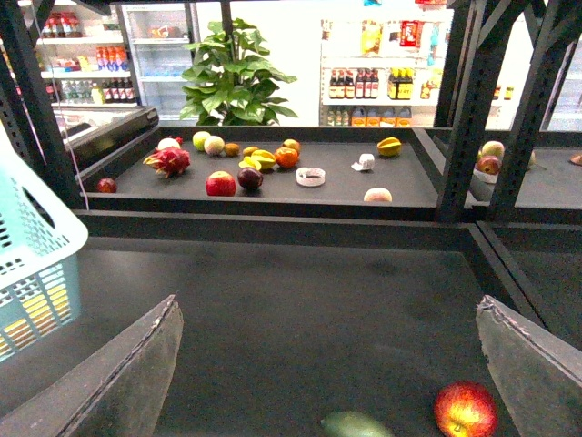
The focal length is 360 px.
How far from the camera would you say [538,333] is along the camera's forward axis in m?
0.080

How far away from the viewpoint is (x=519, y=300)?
653 millimetres

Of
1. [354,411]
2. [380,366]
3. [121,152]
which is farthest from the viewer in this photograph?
[121,152]

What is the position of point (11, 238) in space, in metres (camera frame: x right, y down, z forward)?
(-0.514, 0.030, 0.657)

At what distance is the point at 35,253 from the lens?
0.646 m

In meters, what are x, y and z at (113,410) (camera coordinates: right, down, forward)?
(-0.034, 0.036, 0.069)

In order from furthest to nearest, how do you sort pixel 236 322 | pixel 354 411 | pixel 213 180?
1. pixel 213 180
2. pixel 236 322
3. pixel 354 411

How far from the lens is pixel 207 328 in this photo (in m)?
0.684

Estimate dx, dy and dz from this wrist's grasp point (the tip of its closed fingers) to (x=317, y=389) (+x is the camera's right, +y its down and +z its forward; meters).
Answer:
(0.033, 0.239, 0.468)

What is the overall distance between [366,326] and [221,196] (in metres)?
0.618

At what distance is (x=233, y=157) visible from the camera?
143.0cm

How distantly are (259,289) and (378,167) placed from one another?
0.743 m

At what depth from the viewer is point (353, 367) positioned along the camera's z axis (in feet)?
1.973

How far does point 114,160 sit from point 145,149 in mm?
233

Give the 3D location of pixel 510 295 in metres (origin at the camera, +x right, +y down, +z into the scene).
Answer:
(0.405, 0.134, 0.664)

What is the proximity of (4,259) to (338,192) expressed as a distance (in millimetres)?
849

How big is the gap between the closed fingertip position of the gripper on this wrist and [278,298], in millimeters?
665

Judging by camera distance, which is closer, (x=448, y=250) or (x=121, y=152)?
(x=448, y=250)

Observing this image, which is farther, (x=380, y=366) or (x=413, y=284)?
(x=413, y=284)

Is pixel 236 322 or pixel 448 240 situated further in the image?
pixel 448 240

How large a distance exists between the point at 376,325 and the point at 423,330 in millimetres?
86

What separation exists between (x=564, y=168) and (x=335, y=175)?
2.671 feet

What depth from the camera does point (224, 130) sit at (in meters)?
1.617

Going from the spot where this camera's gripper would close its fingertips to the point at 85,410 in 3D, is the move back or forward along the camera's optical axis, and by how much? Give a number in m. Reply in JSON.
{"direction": "back", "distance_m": 0.038}

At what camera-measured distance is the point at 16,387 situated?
0.554 metres

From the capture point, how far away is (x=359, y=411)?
0.533 meters

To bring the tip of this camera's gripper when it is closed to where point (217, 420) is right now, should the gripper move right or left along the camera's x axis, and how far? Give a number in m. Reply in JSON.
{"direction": "left", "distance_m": 0.116}
